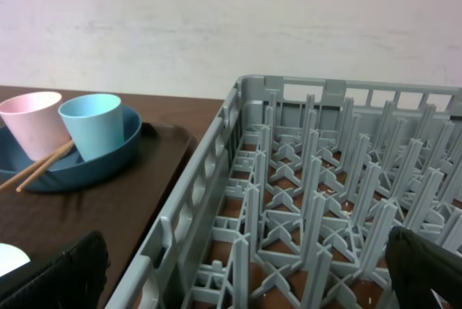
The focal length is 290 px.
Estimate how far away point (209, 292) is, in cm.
23.4
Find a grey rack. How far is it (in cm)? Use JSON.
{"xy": [226, 256], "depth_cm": 27.7}
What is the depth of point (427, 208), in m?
0.277
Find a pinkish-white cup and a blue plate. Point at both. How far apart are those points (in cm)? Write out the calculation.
Pinkish-white cup: pixel (28, 112), depth ≈ 35.1 cm
Blue plate: pixel (73, 172), depth ≈ 33.5 cm
Difference in the image plane ≈ 9.9 cm
Depth difference = 35.1 - 33.5 = 1.6 cm
Total distance = √(difference in the image plane² + depth difference²) = √(9.9² + 1.6²) = 10.0 cm
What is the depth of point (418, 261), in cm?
7.5
